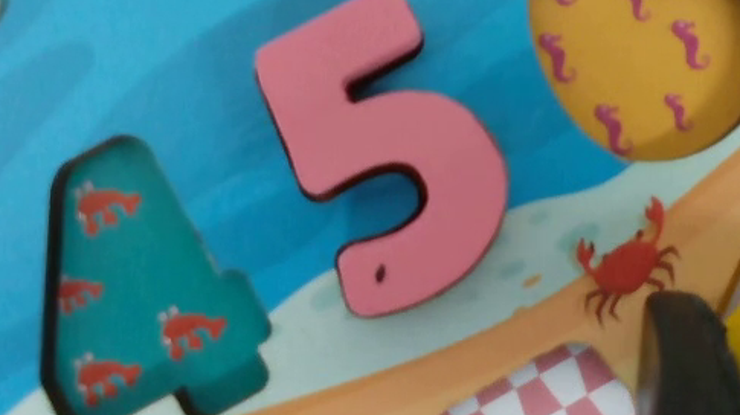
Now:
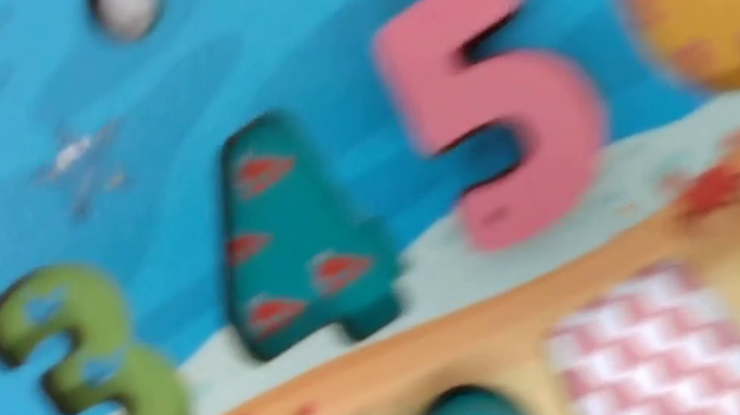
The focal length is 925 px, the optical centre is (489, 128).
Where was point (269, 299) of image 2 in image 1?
[96, 361]
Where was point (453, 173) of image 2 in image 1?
[331, 227]
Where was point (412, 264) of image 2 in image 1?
[275, 332]
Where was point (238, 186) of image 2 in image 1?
[70, 222]
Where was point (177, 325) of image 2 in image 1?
out of view
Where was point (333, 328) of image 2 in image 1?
[173, 402]
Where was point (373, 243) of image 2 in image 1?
[228, 302]
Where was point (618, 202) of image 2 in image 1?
[520, 274]
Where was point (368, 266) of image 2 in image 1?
[220, 329]
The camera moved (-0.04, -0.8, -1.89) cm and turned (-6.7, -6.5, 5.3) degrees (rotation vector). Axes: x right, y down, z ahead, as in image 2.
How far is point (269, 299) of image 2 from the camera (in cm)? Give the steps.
Match in image 1: (96, 361)
Lens distortion: small
Without the rotation = (96, 361) rotated by (6.7, 6.5, -5.3) degrees = (239, 270)
Shift in x = 239 - 269 = -30 px
Pixels from centre = 239 - 489 = -250 px
Depth = (focal length * move right - pixels from centre * move ahead) / shift = (925 * (-0.04) - (-250) * (-1.89)) / (-30) = (-37 - 472.5) / (-30) = -509.5 / (-30) = 17.0 cm
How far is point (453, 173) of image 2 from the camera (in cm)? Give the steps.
Match in image 1: (331, 227)
Lens distortion: small
Without the rotation = (331, 227) rotated by (6.7, 6.5, -5.3) degrees = (443, 127)
Shift in y = 127 - 173 = -46 px
Pixels from centre = 127 - 128 = -1 px
Depth = (focal length * move down - pixels from centre * move ahead) / shift = (925 * (-0.8) - (-1) * (-1.89)) / (-46) = (-740 - 1.89) / (-46) = -741.89 / (-46) = 16.1 cm
